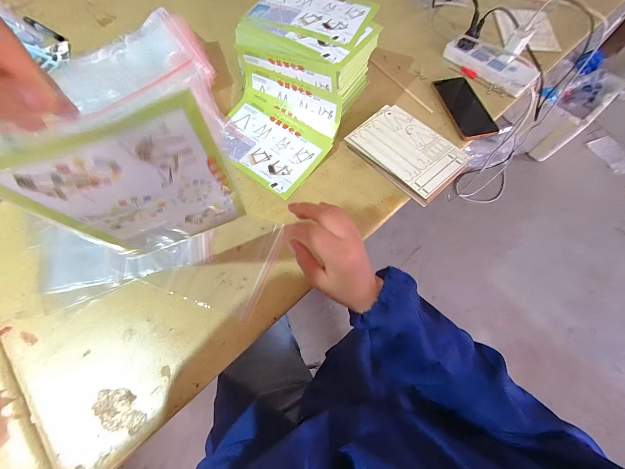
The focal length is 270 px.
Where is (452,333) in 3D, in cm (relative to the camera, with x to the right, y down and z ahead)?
(17.5, 12.4, 33.5)

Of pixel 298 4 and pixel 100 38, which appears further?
pixel 100 38

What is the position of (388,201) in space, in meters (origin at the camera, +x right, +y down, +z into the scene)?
(0.130, -0.056, 0.456)

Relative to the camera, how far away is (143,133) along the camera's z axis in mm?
183

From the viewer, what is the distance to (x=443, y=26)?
0.659m

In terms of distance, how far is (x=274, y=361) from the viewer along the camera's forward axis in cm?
51.5

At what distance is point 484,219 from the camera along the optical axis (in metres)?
1.226

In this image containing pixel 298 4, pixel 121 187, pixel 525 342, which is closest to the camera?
pixel 121 187

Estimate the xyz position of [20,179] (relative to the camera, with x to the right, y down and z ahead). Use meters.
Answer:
(-0.180, -0.034, 0.165)

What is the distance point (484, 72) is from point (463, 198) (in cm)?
78.0

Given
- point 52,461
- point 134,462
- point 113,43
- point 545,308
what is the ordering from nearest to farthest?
1. point 52,461
2. point 113,43
3. point 134,462
4. point 545,308

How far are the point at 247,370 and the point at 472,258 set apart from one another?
3.602 feet

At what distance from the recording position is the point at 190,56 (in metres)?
0.532

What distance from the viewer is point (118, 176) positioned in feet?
0.665

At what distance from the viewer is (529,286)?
48.17 inches

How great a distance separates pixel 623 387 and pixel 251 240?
1.453 m

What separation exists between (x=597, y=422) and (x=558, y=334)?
12.06 inches

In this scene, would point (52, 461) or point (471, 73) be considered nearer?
point (52, 461)

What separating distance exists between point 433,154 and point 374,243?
0.801m

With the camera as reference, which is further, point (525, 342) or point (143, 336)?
point (525, 342)

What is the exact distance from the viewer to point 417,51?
62.5cm

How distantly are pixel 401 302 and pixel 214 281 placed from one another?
26.4 centimetres

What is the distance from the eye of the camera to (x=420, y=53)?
62.1 cm
